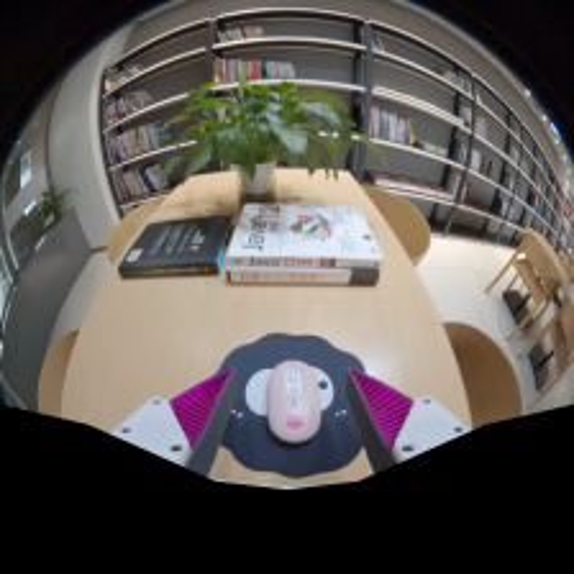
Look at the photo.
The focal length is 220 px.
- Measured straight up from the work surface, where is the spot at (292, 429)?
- ~38 millimeters.
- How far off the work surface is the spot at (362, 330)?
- ~0 millimeters.
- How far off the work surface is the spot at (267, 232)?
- ~52 millimeters.
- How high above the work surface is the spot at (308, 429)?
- ~36 millimeters.
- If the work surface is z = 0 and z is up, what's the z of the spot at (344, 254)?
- ~52 millimeters.
